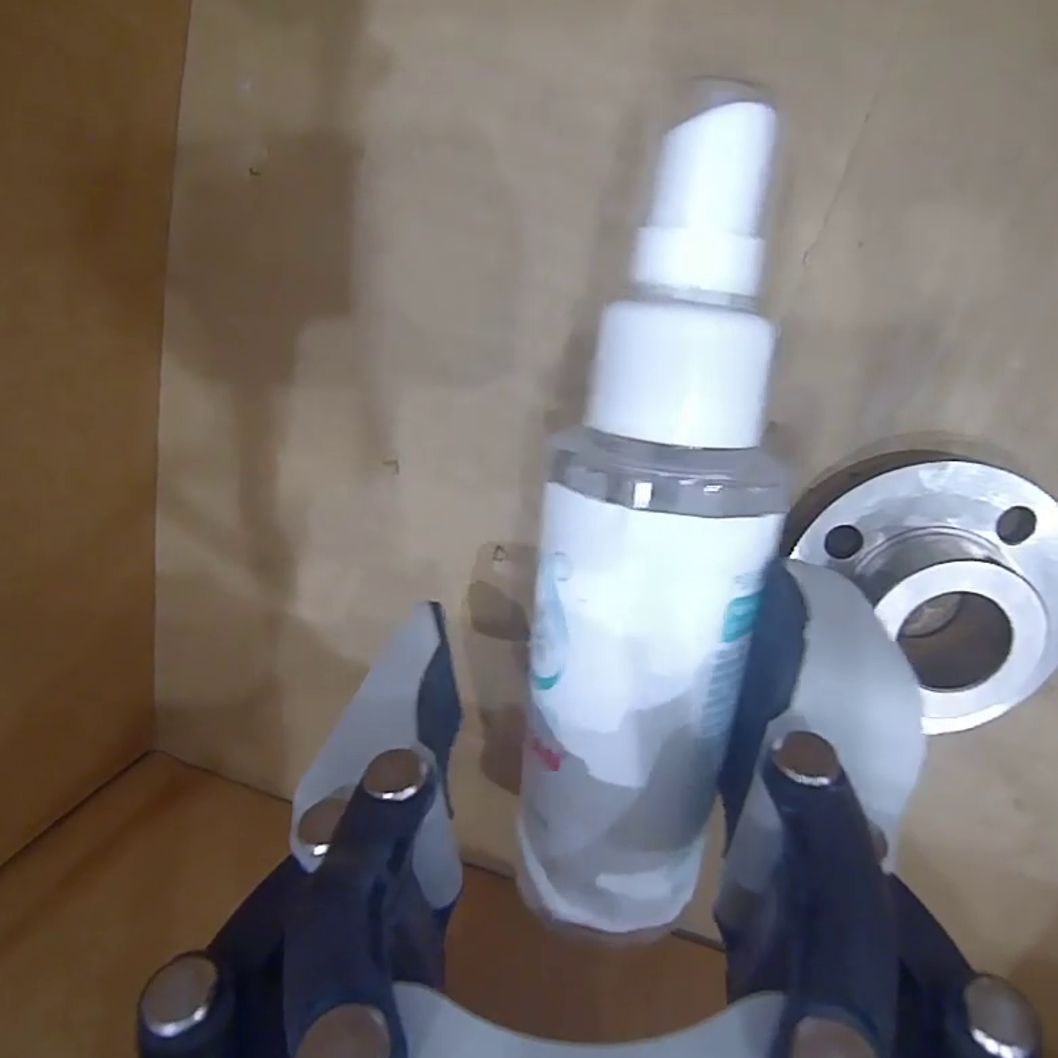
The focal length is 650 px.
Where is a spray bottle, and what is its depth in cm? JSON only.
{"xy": [666, 499], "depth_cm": 9.4}
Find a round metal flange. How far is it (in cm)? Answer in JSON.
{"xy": [968, 559], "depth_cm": 11.0}
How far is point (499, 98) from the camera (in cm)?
10.4
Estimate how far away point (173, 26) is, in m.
0.11
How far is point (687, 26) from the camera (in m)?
0.10
